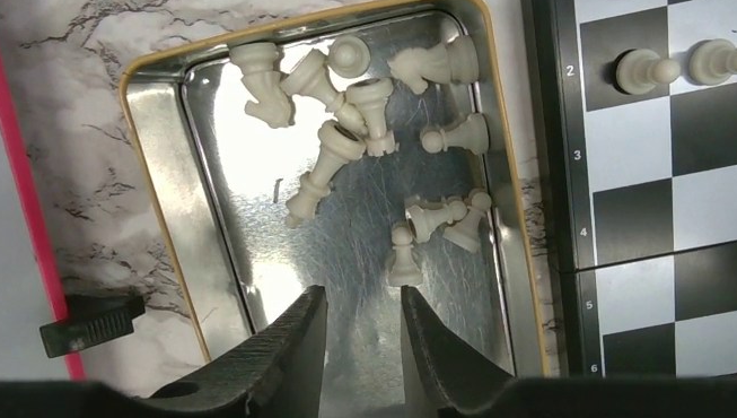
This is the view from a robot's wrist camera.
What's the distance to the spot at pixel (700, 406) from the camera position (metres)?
Around 0.032 m
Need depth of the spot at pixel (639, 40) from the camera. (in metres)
Around 0.176 m
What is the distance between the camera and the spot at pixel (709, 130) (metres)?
Around 0.183 m
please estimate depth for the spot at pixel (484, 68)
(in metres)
Around 0.165 m
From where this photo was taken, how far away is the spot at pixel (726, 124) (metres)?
Around 0.183 m
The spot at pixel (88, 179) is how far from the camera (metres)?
Around 0.212 m
